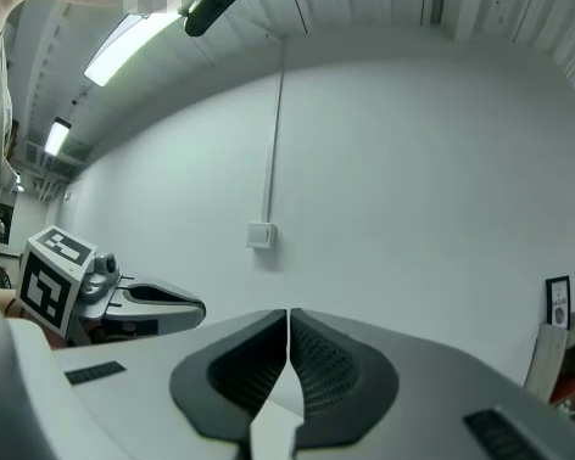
- how far apart the surface at (188,281) and the surface at (375,205)
Use centimetres. Number only.
= 77.7
- Say how far the surface at (292,166) is from the surface at (121,162). Use centimetres. Number only.
= 158.6
- What's the difference between how far the surface at (204,73) is and how far the surface at (437,129) is from the camera? Use centimetres. Number only.
= 52.1
- Report the depth value at the surface at (188,281). Use centimetres. Number only.
= 71.8
- Say the depth of the surface at (292,166). Use centimetres. Number only.
= 64.2
- Give me the range from the camera to the surface at (121,162). Use centimetres. Number only.
= 119.5
- Estimate depth: the surface at (375,205). Use centimetres. Number only.
= 52.9
